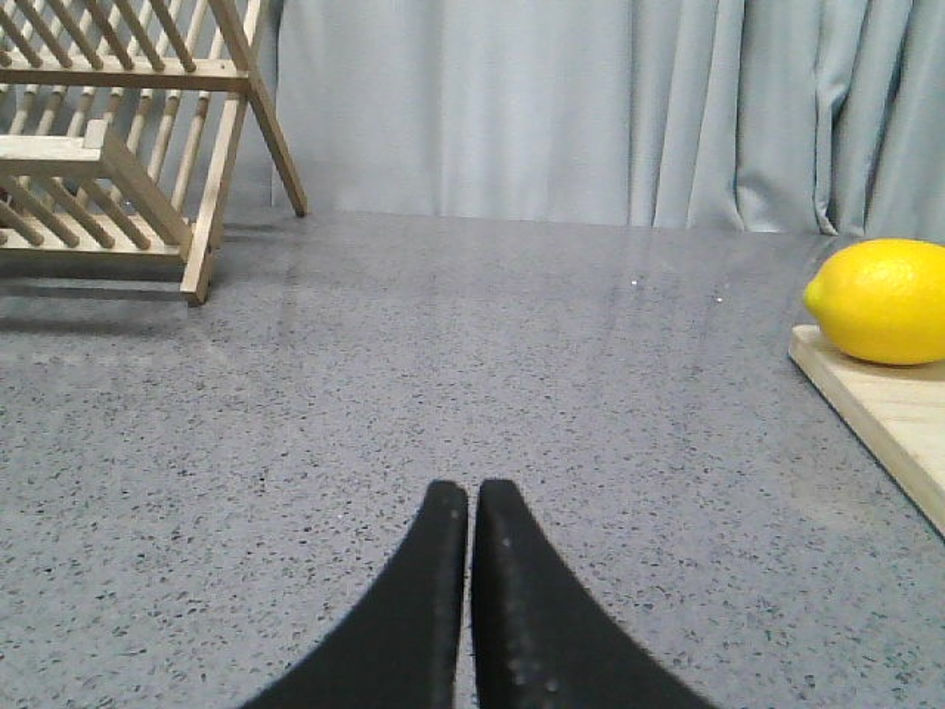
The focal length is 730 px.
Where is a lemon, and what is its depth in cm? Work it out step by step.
Location: (874, 296)
Edge pixels: (874, 240), (874, 361)
Size in pixels = 361 - 240 = 121 px
Actual size ≈ 6.1 cm
Depth = focal length × actual size / size in pixels = 730 × 6.1 / 121 = 36.8 cm
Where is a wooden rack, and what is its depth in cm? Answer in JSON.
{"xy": [99, 74], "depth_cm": 54.7}
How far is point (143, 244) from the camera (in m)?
0.464
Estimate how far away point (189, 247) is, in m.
0.482
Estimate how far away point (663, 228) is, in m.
0.742
